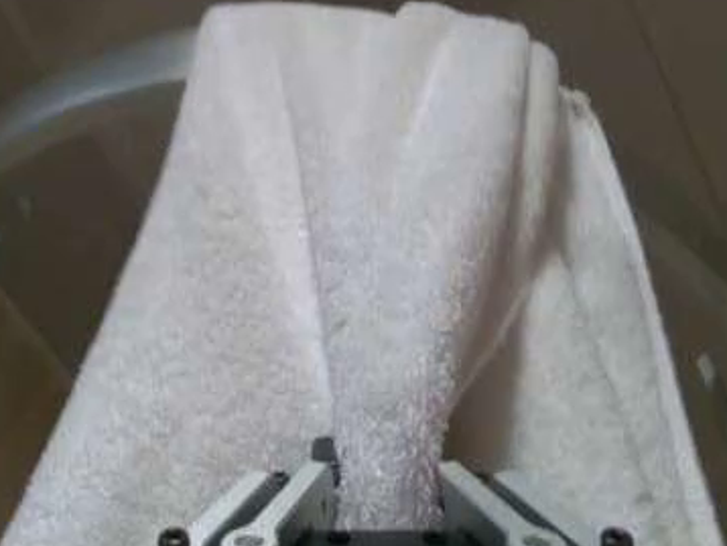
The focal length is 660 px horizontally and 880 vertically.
Of the spot at pixel (1, 457) and the spot at pixel (133, 106), the one with the larger depth is the spot at pixel (1, 457).
The camera is separated from the spot at pixel (13, 348) by 976 millimeters.
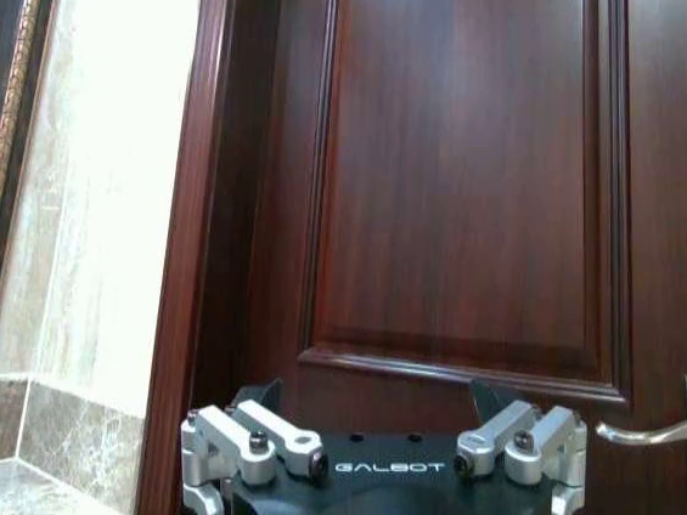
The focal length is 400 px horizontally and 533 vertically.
Of the spot at pixel (646, 269) and the spot at pixel (496, 202), the one with the larger depth is the spot at pixel (496, 202).
The camera is separated from the spot at pixel (683, 85) by 432 millimeters.
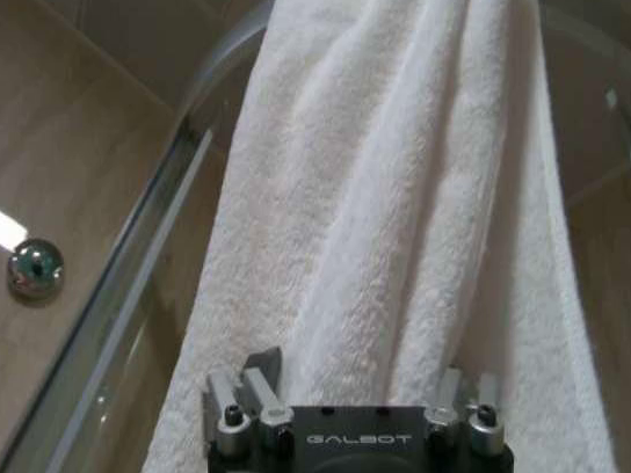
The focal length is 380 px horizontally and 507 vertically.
Of the spot at pixel (45, 218) and the spot at pixel (157, 38), the one with the larger depth is the spot at pixel (157, 38).
The camera is separated from the spot at pixel (130, 424) by 785 millimeters.
